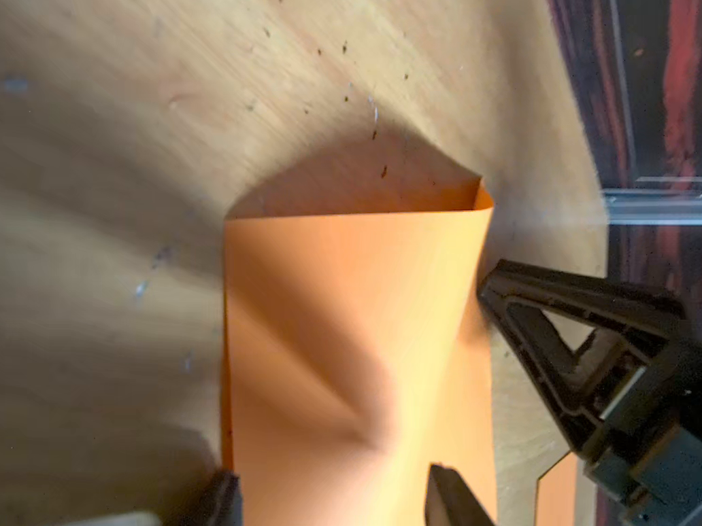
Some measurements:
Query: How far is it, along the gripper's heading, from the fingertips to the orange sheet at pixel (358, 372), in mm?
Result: 40 mm
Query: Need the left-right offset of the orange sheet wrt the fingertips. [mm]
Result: Right 9 mm
